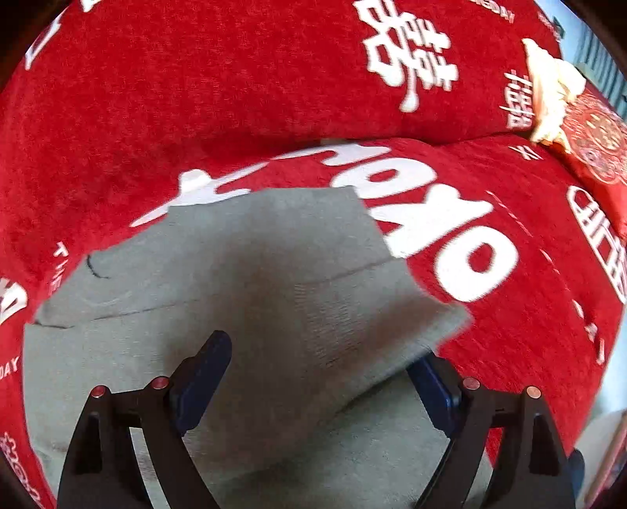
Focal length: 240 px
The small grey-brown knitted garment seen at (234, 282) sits 16.2 cm from the camera.
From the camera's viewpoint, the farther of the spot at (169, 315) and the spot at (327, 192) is the spot at (327, 192).
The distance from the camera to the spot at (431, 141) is 33.7 cm.
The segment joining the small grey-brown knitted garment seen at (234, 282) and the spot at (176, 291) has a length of 4.8 cm.
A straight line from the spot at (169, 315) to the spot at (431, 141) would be 43.4 cm long.
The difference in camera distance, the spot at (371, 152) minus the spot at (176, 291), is 12.2 cm.
